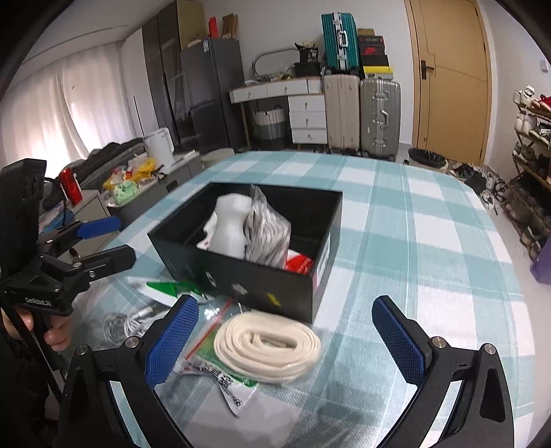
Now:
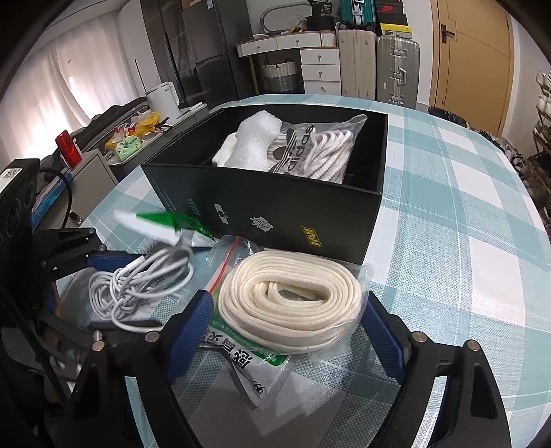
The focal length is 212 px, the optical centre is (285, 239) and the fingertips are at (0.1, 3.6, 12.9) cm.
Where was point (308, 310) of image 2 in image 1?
[282, 354]
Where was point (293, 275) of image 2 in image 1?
[270, 330]
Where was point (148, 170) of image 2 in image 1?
[153, 239]
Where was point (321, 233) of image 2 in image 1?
[280, 298]
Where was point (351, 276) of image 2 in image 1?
[311, 331]
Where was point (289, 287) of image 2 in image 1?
[268, 338]
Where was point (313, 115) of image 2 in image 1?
[277, 195]
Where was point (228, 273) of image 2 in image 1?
[222, 323]
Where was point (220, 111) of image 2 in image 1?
[206, 187]
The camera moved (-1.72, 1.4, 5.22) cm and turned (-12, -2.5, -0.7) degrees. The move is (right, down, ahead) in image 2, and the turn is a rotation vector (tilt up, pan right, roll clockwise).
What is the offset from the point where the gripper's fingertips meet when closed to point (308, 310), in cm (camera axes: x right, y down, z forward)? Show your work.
In image 1: (282, 354)
Lens distortion: too large to triangulate
Estimated depth ≈ 9.9 cm
Right of the camera ≈ 1.1 cm
Down from the camera ≈ 3.5 cm
Offset = (right, down, depth) - fingertips = (1.1, 3.5, 9.9) - (0.1, 3.6, 12.9) = (1.0, -0.1, -3.0) cm
Between the fingers? maybe
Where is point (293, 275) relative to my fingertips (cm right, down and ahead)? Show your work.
In image 1: (270, 330)
Lens distortion: too large to triangulate
Estimated depth ≈ 11.3 cm
Right of the camera = (x - centre x) * depth / focal length = (293 - 285) * 11.3 / 212 = 0.4 cm
Down from the camera = (y - centre y) * depth / focal length = (275 - 239) * 11.3 / 212 = 1.9 cm
Offset = (right, down, depth) - fingertips = (0.4, 1.9, 11.3) - (0.1, 3.6, 12.9) = (0.3, -1.7, -1.6) cm
Between the fingers? no
